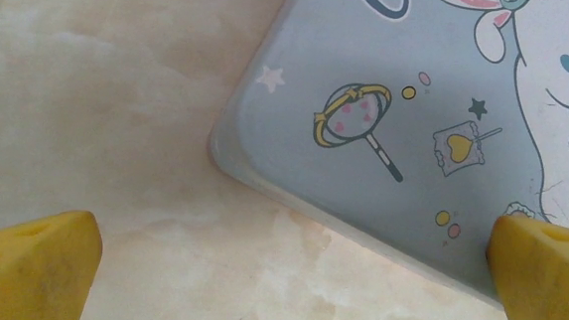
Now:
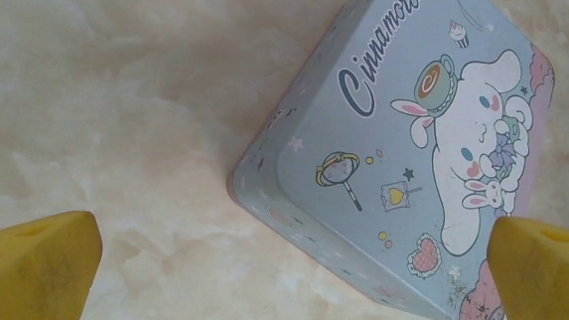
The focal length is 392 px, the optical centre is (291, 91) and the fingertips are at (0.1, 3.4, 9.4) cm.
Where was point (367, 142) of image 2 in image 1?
[403, 62]
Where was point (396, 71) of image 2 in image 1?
out of view
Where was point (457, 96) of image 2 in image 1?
out of view
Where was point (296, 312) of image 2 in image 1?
out of view
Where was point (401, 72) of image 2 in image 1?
out of view
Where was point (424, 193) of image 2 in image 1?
[506, 136]
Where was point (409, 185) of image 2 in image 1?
[481, 126]
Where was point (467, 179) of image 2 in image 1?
out of view
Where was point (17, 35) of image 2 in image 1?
out of view
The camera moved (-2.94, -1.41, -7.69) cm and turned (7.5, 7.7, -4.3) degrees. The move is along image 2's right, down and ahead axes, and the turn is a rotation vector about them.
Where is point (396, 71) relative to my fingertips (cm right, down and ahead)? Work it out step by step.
Same point in image 1: out of view, so can't triangulate
Depth: about 18.8 cm
Right of the camera = (x - centre x) * depth / focal length = (396 - 291) * 18.8 / 392 = 5.0 cm
Down from the camera = (y - centre y) * depth / focal length = (71 - 91) * 18.8 / 392 = -1.0 cm
From the fingertips = (right, down, depth) - fingertips = (5.0, -1.0, 18.8) - (0.1, 3.4, 9.4) = (4.9, -4.4, 9.4) cm
Is that point where the fingertips would close? no
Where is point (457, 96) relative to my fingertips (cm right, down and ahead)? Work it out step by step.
Same point in image 1: out of view, so can't triangulate
Depth: about 20.2 cm
Right of the camera = (x - centre x) * depth / focal length = (457 - 291) * 20.2 / 392 = 8.6 cm
Down from the camera = (y - centre y) * depth / focal length = (96 - 91) * 20.2 / 392 = 0.3 cm
From the fingertips = (right, down, depth) - fingertips = (8.6, 0.3, 20.2) - (0.1, 3.4, 9.4) = (8.5, -3.1, 10.8) cm
Is that point where the fingertips would close? no
